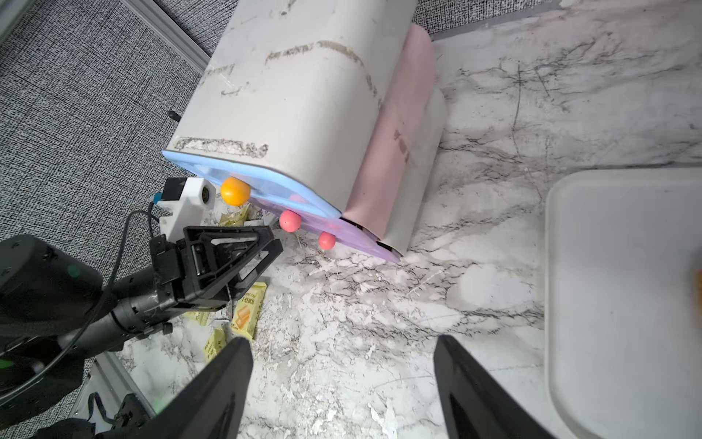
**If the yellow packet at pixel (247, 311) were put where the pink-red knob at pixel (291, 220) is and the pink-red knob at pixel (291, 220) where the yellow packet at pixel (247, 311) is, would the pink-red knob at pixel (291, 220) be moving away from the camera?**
yes

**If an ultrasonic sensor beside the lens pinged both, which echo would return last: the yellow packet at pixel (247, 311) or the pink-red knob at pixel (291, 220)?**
the yellow packet

